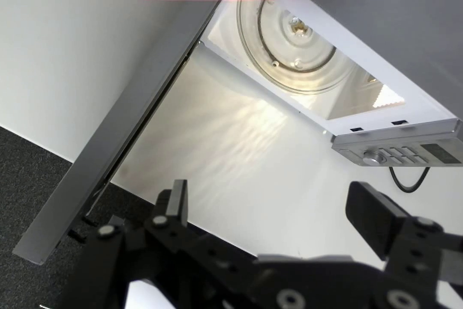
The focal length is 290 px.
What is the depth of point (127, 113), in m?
0.282
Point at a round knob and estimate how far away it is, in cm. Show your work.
Pixel: (373, 159)
Opposite edges: (363, 156), (383, 161)
Span in the image = √((383 - 363)² + (161 - 156)²) = 21 px
True span ≈ 3.6 cm
Distance from the camera = focal length · true span / span in the image = 290 · 3.6 / 21 = 49.7 cm
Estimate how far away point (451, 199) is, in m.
0.708
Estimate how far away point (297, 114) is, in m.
0.607
